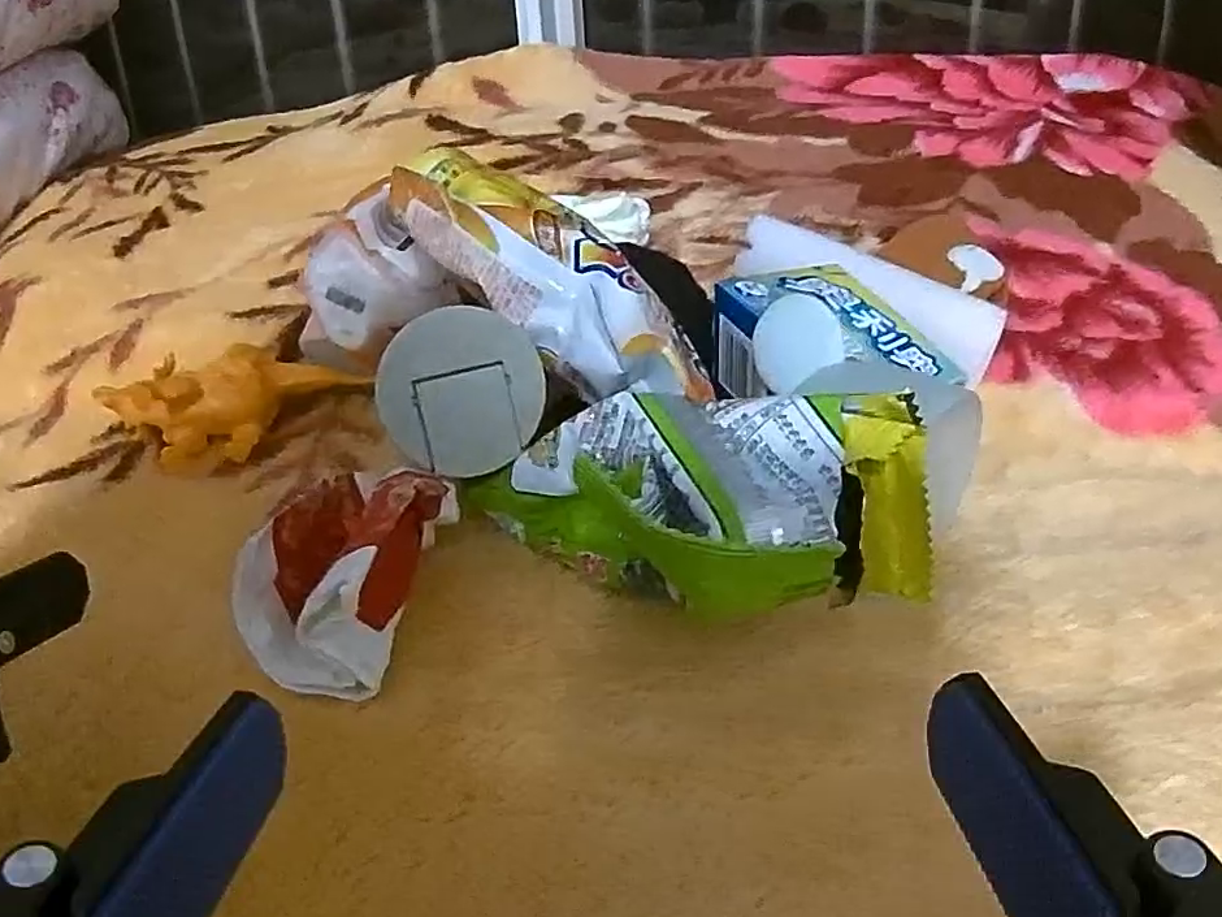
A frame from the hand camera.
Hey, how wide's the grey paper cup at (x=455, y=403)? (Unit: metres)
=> 0.049 metres
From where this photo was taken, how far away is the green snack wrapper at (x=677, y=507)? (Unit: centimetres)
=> 16.5 centimetres
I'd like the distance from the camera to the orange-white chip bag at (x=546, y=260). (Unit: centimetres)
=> 23.9 centimetres
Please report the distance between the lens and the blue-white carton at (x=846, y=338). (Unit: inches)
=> 9.9 inches
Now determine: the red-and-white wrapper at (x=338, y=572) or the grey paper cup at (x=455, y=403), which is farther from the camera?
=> The grey paper cup
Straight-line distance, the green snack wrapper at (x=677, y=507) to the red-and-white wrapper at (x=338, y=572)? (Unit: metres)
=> 0.078 metres
